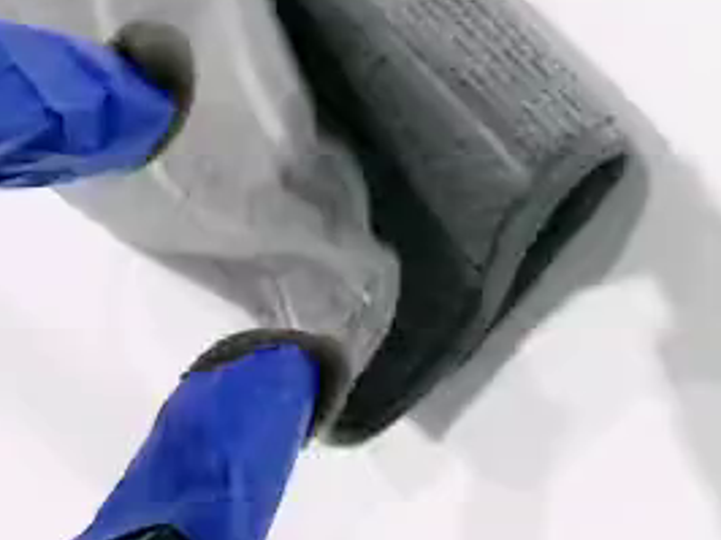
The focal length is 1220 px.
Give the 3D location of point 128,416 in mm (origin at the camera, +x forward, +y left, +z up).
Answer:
(290, 54, -34)

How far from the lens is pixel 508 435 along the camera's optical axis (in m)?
0.233

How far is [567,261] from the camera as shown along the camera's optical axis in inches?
8.58

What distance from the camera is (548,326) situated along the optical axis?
225 millimetres

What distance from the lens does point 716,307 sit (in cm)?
20.8

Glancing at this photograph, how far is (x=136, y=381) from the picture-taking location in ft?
0.939

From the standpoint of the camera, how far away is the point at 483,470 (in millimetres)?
237

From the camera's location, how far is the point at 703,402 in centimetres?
21.2

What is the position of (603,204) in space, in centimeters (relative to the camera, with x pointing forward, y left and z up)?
(21.3, -4.3, 1.1)

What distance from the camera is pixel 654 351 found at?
215 mm

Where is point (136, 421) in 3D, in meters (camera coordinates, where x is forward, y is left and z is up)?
(0.289, 0.052, -0.035)

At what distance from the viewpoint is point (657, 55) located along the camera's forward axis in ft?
0.671
